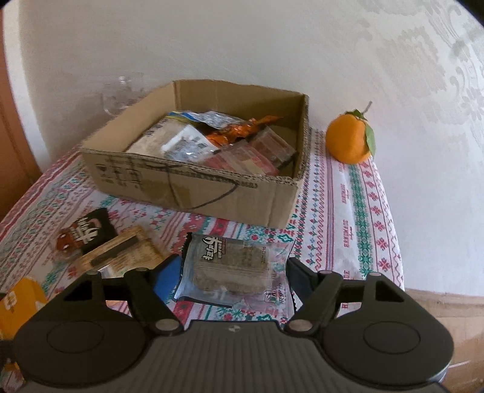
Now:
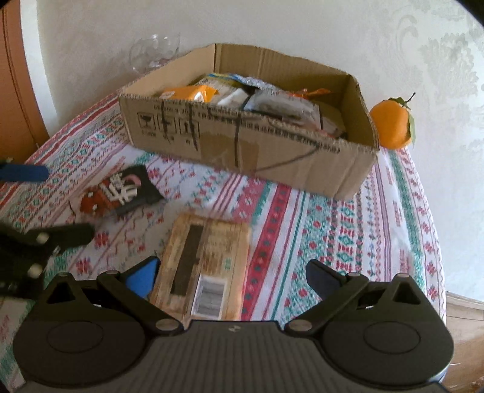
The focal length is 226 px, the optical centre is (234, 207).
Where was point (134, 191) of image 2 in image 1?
[95, 232]
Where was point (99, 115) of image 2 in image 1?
[75, 160]
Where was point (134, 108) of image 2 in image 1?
[92, 160]
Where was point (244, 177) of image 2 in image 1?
[187, 214]
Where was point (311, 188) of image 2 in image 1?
[244, 220]
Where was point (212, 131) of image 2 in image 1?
[151, 178]
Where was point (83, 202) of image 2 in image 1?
[58, 242]
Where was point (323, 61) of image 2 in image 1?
[277, 84]
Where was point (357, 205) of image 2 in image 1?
[298, 230]
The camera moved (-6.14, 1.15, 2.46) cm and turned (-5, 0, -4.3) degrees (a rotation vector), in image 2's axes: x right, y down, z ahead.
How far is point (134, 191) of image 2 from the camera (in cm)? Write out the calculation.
Same point in image 1: (95, 232)
Lens distortion: too large to triangulate
Depth by eye ≈ 17.9 cm
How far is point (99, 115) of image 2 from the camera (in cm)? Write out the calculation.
Same point in image 1: (75, 160)
Lens distortion: too large to triangulate
Depth by eye ≈ 29.2 cm
